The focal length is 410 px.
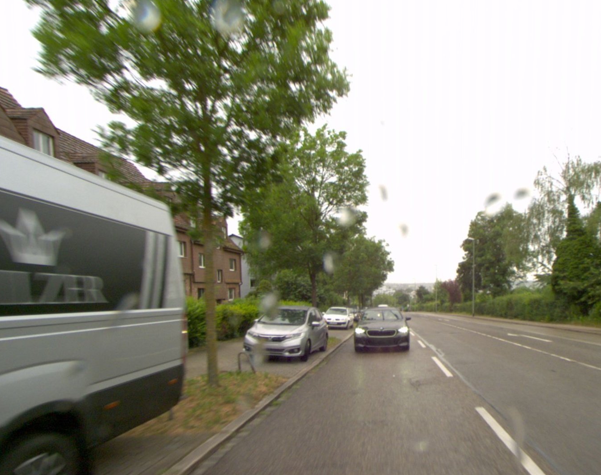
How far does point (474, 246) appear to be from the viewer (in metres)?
51.6

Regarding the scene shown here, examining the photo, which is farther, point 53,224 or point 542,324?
point 542,324

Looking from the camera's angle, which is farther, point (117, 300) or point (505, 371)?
point (505, 371)

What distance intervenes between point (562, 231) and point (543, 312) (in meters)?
6.92

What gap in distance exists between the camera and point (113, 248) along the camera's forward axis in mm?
3960

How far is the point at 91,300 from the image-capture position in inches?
142

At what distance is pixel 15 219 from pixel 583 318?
29.7 meters

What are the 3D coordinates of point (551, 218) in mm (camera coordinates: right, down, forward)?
(19978, -1729, 29605)

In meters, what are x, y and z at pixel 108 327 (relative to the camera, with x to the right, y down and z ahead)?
(-1.52, 0.77, 3.70)

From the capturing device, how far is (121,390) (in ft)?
12.2

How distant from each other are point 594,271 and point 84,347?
99.3 ft

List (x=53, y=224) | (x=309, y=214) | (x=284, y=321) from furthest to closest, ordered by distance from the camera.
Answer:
(x=309, y=214) → (x=284, y=321) → (x=53, y=224)

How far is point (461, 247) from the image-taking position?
55.0 meters

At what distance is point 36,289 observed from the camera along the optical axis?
3149mm

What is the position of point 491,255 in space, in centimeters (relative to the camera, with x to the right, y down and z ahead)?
(2437, 202, 4835)

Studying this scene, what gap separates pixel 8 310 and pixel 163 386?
1926mm

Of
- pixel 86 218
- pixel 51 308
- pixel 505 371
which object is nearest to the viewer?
pixel 51 308

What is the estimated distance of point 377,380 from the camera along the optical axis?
27.5ft

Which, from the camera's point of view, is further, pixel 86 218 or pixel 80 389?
pixel 86 218

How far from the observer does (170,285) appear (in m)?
4.71

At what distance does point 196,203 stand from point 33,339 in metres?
4.11

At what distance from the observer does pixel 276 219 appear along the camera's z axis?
15.5 m

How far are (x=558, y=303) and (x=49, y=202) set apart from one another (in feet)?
107
